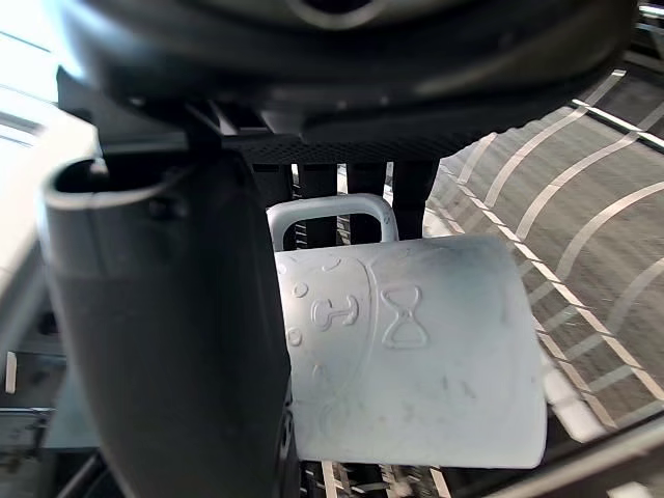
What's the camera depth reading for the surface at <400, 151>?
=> 8.0 centimeters
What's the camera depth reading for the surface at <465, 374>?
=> 7.2 centimeters
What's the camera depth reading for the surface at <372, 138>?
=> 6.2 centimeters
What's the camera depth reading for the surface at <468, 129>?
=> 6.0 centimeters
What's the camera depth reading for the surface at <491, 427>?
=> 7.0 centimeters
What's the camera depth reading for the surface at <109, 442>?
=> 4.9 centimeters
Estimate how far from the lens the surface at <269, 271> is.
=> 6.1 centimeters
